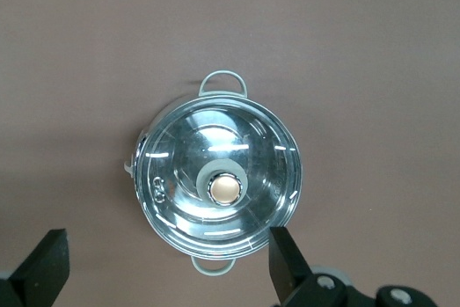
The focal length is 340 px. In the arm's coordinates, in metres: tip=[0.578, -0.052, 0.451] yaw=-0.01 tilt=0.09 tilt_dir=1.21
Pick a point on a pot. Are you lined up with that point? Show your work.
Pot: at (216, 176)
Where the gripper would land: (175, 137)
Gap right in the picture: about 0.054 m
Gap up in the picture: about -0.037 m
Picture right, in the arm's axes = (cos(yaw), sin(yaw)) = (cos(-0.01), sin(-0.01)) = (1.000, -0.010)
Picture up, in the arm's axes = (-sin(yaw), cos(yaw)) = (0.010, 1.000)
Move = gap right * picture right + gap up * picture up = 0.054 * (1.000, -0.010) + (-0.037) * (0.010, 1.000) = (0.054, -0.038) m
Target = tip + move = (0.578, -0.052) + (0.054, -0.038) = (0.632, -0.090) m
Distance to move = sqrt(0.054^2 + (-0.038)^2) = 0.066 m
Lined up (within 0.02 m)? 0.066 >= 0.02, so no
